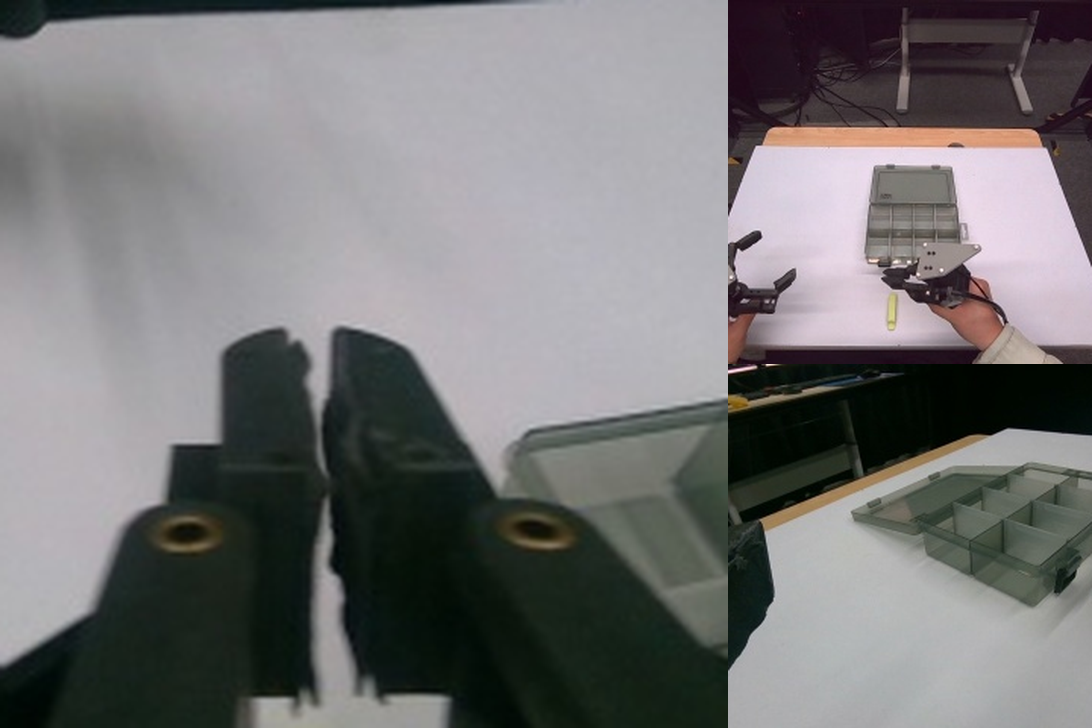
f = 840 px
Operator: what depth is the point at x=714, y=641 at
(in mm)
Robot: 233
Operator: Find the difference in distance from the camera, the point at x=357, y=105 versus the point at x=615, y=630. (in mm)
Robot: 351
Operator: Please tell me the depth of the point at x=231, y=538 as seen from the camera. (in mm)
Robot: 66
Operator: Give me the difference in range between the point at x=389, y=676 and the point at x=151, y=703, the first being farther. (in mm)
Robot: 29
Operator: Compute the depth of the point at x=128, y=24 in camera coordinates. (in mm)
Robot: 434
Operator: I need the actual distance from the point at x=231, y=538 to the point at x=615, y=630, not the on-screen one. (in mm)
Robot: 28
Operator: what's the real distance the point at x=151, y=703 to the point at x=714, y=641
(in mm)
Robot: 215
